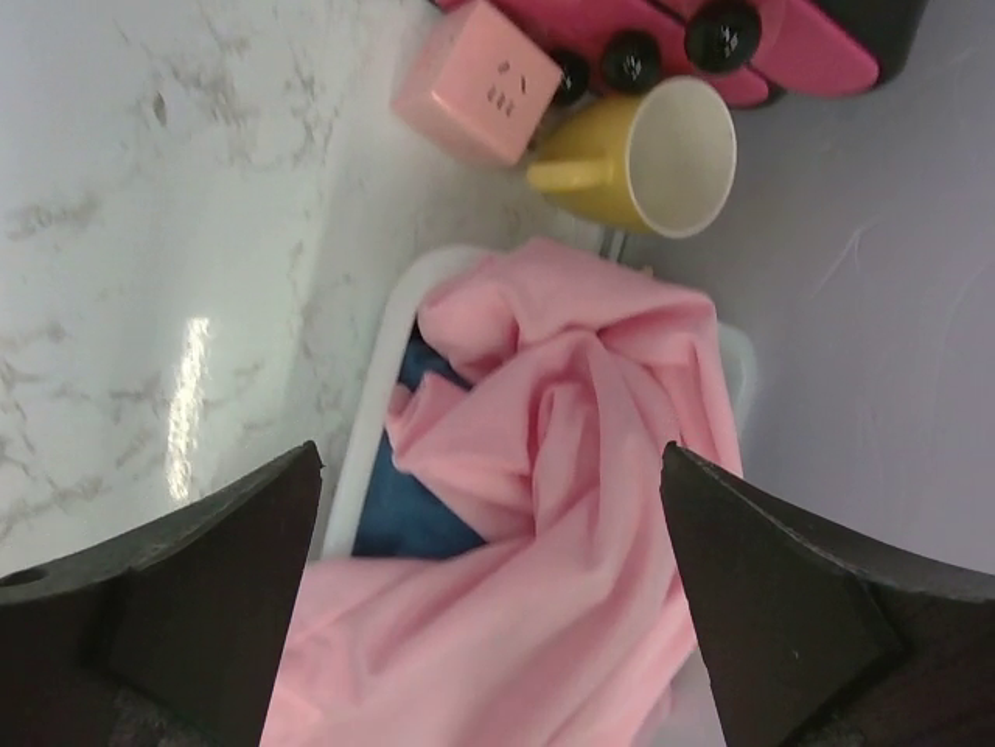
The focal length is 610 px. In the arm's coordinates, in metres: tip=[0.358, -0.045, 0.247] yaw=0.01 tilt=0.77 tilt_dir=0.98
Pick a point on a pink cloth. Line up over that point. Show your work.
Pink cloth: at (540, 638)
Where the gripper would land: (294, 321)
Offset right in the image ≈ 0.060 m
Offset up in the image ≈ -0.120 m
Image right, in the arm's axes = (cos(yaw), sin(yaw)) = (cos(0.01), sin(0.01)) = (1.000, 0.010)
Image up, in the arm's axes = (-sin(yaw), cos(yaw)) = (-0.010, 1.000)
Move = offset right · image right + offset up · image up = 0.060 · (1.000, 0.010) + (-0.120) · (-0.010, 1.000) = (0.061, -0.119) m
New position = tip + move = (0.358, -0.045) + (0.061, -0.119) = (0.419, -0.164) m
Length of the move = √(0.061² + (-0.119)²) = 0.134 m
Lined up before moving (within 0.02 m)? 0.134 ≥ 0.02, so no
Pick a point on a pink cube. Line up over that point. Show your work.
Pink cube: at (482, 84)
Where the gripper would land: (294, 321)
Offset right in the image ≈ 0.090 m
Offset up in the image ≈ 0.122 m
Image right, in the arm's axes = (cos(yaw), sin(yaw)) = (cos(0.01), sin(0.01)) = (1.000, 0.010)
Image up, in the arm's axes = (-sin(yaw), cos(yaw)) = (-0.010, 1.000)
Move = offset right · image right + offset up · image up = 0.090 · (1.000, 0.010) + 0.122 · (-0.010, 1.000) = (0.089, 0.123) m
New position = tip + move = (0.358, -0.045) + (0.089, 0.123) = (0.447, 0.078) m
Length of the move = √(0.089² + 0.123²) = 0.152 m
Lined up before moving (within 0.02 m)? 0.152 ≥ 0.02, so no
